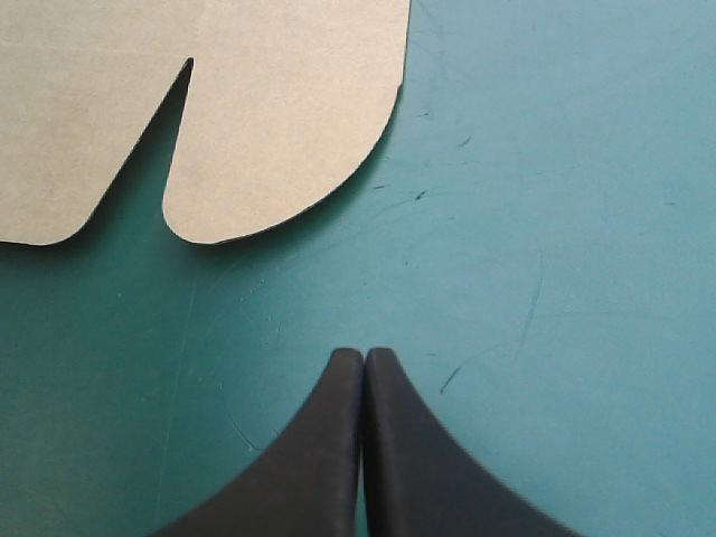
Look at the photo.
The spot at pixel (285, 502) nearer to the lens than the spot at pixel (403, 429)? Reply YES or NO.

YES

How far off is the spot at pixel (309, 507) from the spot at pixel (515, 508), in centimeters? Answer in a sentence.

I get 2.4 centimeters.

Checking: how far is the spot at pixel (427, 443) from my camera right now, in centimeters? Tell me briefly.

Roughly 8.2 centimeters.

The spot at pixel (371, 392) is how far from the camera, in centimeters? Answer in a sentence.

The camera is 9.9 centimeters from the spot at pixel (371, 392).

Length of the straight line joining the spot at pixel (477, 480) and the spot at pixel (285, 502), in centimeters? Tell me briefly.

Looks like 2.5 centimeters.

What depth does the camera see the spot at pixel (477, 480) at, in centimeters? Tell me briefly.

Estimated at 7.2 centimeters.

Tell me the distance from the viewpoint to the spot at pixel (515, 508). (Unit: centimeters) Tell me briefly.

6.6 centimeters, roughly.

